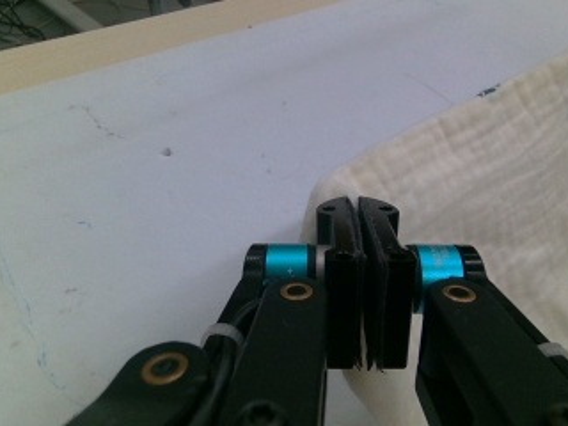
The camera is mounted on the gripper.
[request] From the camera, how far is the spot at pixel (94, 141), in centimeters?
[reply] Around 23 cm
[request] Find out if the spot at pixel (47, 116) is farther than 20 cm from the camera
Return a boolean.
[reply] True
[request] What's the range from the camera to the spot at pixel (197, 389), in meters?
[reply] Around 0.05 m
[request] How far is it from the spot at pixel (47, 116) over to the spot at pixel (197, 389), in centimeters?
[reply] Around 24 cm
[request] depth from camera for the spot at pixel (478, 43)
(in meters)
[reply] Around 0.34 m
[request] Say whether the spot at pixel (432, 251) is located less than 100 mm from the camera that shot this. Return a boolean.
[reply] True
